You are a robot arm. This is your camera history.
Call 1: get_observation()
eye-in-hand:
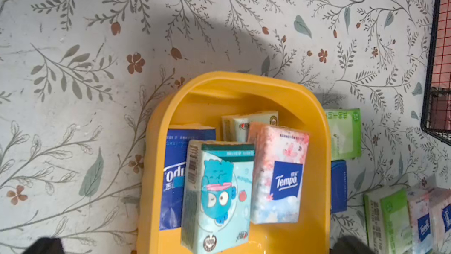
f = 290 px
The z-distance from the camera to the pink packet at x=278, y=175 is 23.0 centimetres.
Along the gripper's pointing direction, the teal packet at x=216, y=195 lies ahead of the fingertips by 8.8 centimetres.
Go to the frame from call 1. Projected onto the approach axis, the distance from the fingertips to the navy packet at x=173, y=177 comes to 10.1 centimetres.
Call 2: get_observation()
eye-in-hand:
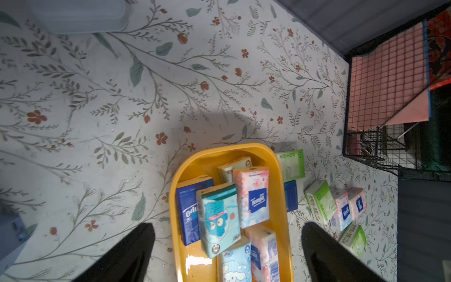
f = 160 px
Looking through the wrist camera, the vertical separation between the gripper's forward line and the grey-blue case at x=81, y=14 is 12.4 centimetres up.
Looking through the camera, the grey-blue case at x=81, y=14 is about 16.7 centimetres away.
